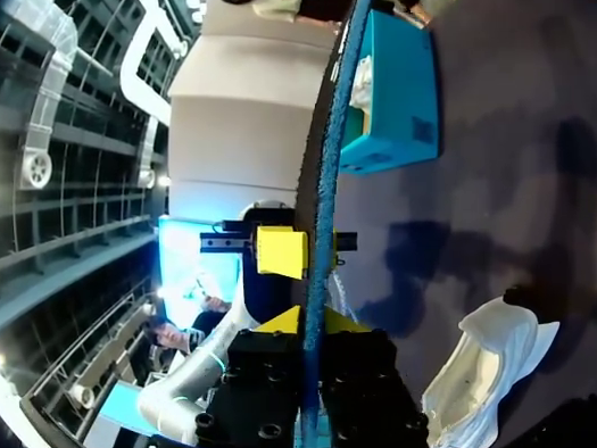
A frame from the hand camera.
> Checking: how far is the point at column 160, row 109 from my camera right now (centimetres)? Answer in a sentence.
Measured from the camera, the point at column 160, row 109 is 467.0 cm away.
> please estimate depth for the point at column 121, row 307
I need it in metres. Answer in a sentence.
The point at column 121, row 307 has a depth from the camera of 4.796 m.
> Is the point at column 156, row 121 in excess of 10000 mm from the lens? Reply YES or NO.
NO.
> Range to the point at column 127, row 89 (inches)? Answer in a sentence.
In camera coordinates, the point at column 127, row 89 has a depth of 129.3 in.
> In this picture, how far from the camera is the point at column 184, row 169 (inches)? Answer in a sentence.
The point at column 184, row 169 appears at a camera distance of 69.7 in.
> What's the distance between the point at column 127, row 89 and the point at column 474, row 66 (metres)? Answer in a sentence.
The straight-line distance between the point at column 127, row 89 and the point at column 474, row 66 is 5.360 m.
